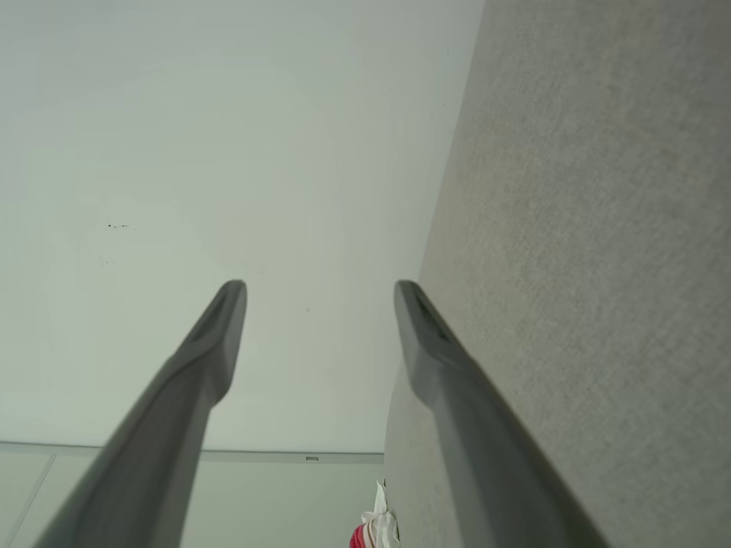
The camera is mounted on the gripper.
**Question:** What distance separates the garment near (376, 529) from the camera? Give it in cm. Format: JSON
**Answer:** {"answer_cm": 58.9}

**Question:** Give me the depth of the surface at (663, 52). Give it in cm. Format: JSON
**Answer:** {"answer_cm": 15.2}

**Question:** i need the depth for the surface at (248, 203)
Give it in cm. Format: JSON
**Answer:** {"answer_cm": 61.6}

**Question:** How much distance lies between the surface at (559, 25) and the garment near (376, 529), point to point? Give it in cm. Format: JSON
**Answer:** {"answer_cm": 66.7}

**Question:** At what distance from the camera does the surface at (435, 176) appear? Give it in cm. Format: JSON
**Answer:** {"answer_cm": 61.8}

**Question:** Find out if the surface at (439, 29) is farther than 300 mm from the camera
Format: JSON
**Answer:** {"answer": true}

